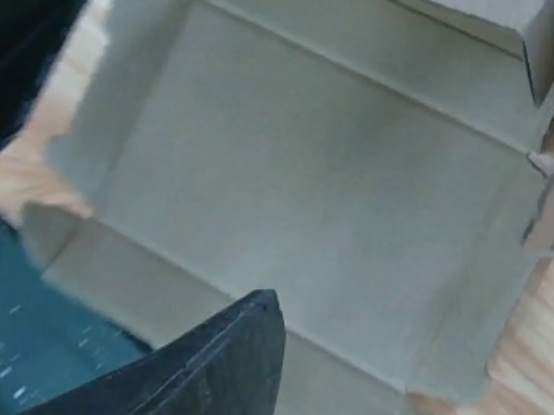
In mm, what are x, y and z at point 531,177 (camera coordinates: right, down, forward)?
(75, -9, 198)

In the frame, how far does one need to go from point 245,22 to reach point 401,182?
3.00 inches

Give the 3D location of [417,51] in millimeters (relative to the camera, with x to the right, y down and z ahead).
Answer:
(44, -48, 214)

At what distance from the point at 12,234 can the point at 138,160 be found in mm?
63

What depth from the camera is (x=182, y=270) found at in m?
0.257

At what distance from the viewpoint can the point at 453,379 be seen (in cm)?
21.1

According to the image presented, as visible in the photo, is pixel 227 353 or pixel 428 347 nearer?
pixel 227 353

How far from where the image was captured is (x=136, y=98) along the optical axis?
0.867 feet

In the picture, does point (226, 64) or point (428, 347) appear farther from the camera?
point (226, 64)

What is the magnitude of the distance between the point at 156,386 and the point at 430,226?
0.432 ft

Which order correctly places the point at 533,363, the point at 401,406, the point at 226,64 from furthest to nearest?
the point at 226,64 > the point at 401,406 > the point at 533,363

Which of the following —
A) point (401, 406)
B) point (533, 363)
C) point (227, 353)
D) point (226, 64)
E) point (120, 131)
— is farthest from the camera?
point (120, 131)

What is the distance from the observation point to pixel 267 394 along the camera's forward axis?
0.456ft

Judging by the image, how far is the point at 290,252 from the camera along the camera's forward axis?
9.32 inches

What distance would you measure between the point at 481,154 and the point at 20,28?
12.6 centimetres

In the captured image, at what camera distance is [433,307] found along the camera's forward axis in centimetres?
21.3

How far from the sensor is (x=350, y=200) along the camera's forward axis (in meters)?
0.226

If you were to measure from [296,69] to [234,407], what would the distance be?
14.0 centimetres

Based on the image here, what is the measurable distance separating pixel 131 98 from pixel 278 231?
0.241 feet

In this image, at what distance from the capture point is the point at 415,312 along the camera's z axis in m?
0.216

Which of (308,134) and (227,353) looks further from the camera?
(308,134)

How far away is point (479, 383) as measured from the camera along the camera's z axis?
207 millimetres

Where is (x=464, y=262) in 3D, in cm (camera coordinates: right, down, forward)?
(5.7, 1.7, 20.8)
